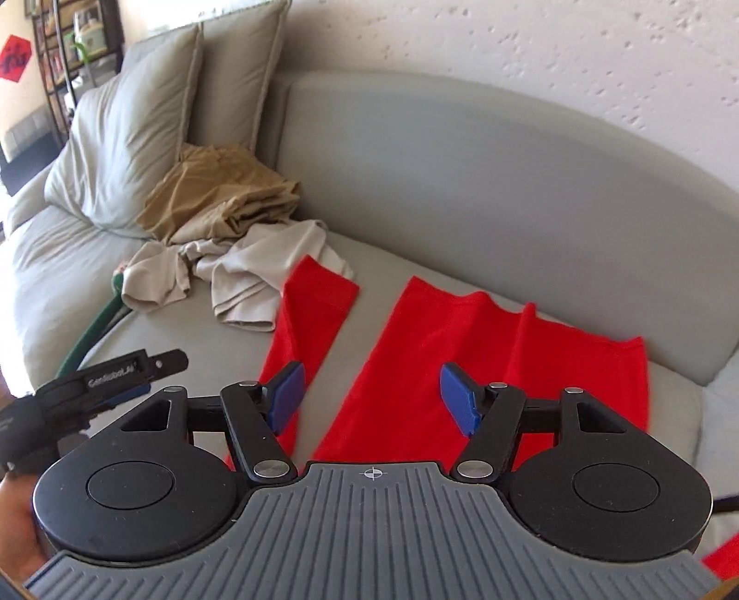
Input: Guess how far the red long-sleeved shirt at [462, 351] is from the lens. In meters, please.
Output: 0.385 m.
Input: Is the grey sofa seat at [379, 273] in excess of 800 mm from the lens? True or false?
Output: False.
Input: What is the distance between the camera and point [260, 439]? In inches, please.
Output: 2.7 in.
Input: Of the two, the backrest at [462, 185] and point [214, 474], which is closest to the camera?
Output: Point [214, 474].
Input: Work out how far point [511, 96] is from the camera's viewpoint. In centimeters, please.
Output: 41.1 cm.
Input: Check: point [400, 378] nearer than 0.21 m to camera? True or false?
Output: False.
